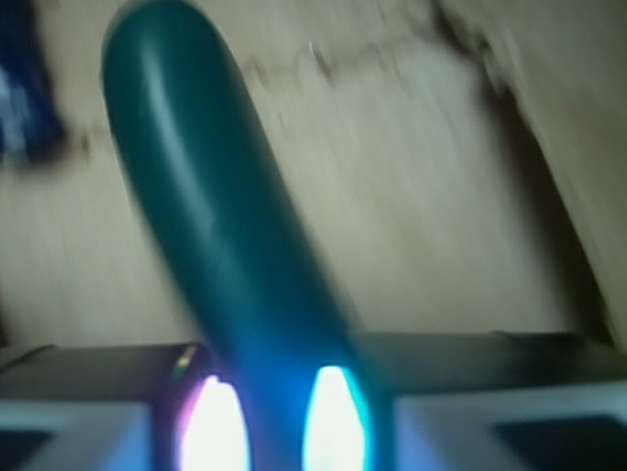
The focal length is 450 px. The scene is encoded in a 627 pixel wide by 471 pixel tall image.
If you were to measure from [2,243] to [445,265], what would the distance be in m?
0.080

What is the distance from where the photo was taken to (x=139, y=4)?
78 mm

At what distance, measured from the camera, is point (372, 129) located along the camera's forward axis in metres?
0.085

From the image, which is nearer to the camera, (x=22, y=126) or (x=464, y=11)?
(x=22, y=126)

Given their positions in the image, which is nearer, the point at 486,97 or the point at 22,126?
the point at 22,126

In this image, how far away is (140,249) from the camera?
77 millimetres

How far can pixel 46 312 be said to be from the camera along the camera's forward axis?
0.072 metres

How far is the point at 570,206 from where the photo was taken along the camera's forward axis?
0.086 meters

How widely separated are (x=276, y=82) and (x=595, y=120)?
0.062 metres

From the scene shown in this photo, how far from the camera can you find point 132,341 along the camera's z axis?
0.074 m

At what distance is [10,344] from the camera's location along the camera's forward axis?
0.070 m

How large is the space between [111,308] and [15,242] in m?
0.021

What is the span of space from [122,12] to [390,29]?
0.172 feet

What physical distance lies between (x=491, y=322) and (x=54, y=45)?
97 millimetres

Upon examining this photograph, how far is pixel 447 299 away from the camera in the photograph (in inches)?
3.27

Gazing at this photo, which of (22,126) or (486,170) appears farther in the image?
(486,170)

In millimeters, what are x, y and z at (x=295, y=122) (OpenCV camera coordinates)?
(-3, -21, 84)

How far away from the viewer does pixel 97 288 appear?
0.075 metres

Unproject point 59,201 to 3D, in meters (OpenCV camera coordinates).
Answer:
(-0.046, -0.006, 0.075)

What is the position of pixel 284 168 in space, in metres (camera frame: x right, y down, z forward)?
(-0.005, -0.012, 0.082)

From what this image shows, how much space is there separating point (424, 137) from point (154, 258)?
0.179 ft
